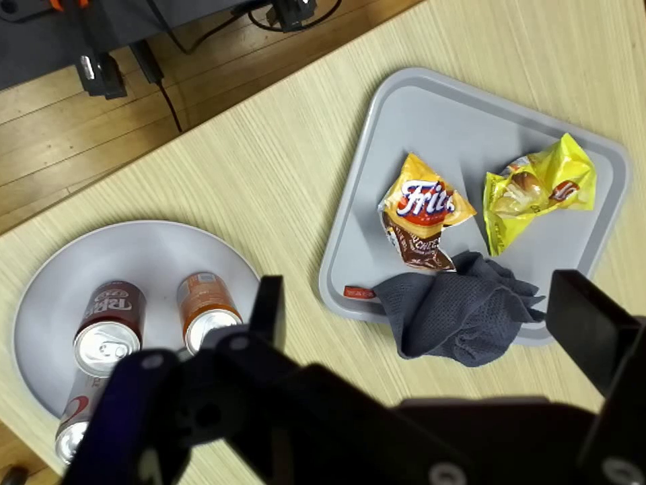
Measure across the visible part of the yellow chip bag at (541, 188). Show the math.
Actual span ≈ 14.7 cm
Opposite edges: (484, 217), (593, 164)
Apparent span = √((593 - 484)² + (217 - 164)²) = 121 px
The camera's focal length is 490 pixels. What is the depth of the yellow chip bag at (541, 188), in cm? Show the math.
Distance = focal length × actual span / apparent span = 490 × 14.7 / 121 = 59.5 cm
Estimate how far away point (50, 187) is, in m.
1.210
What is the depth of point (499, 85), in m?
0.600
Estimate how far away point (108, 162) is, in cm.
123.3
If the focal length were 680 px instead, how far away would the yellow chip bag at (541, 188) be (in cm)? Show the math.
Distance = focal length × actual span / apparent span = 680 × 14.7 / 121 = 82.6 cm
